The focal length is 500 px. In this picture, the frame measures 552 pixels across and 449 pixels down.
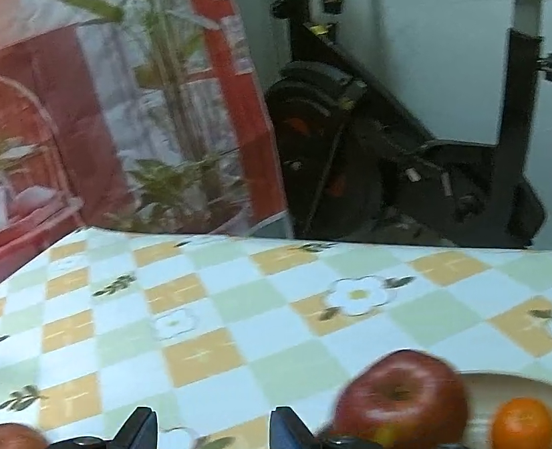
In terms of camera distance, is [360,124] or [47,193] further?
[360,124]

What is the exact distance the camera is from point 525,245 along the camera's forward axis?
0.941m

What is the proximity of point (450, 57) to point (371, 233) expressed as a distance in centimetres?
50.8

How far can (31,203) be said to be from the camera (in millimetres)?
917

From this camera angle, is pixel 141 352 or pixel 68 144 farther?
pixel 68 144

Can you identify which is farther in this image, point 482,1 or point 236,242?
point 482,1

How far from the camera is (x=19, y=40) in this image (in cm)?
83.7

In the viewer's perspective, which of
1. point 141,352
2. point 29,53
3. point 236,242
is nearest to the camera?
point 141,352

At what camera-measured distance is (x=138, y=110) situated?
102.5 centimetres

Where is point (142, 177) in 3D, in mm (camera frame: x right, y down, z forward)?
(-287, -106, 1061)

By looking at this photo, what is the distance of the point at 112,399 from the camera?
33.0 cm

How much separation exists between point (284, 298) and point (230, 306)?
0.046m

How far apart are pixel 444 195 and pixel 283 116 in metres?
0.494

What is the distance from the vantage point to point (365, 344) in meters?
0.334

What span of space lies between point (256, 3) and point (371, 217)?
2.489 feet

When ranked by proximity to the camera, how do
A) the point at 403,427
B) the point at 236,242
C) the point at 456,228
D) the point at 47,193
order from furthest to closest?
the point at 456,228 > the point at 47,193 > the point at 236,242 > the point at 403,427

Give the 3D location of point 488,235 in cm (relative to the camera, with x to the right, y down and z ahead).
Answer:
(44.0, 1.0, 97.1)

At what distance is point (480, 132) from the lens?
1.190m

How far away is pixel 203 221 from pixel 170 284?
701 mm

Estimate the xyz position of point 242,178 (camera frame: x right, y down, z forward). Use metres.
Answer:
(-0.080, -0.112, 1.208)

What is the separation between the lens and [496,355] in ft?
0.965

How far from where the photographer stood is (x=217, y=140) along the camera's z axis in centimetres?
115.1

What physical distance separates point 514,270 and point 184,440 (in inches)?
11.30
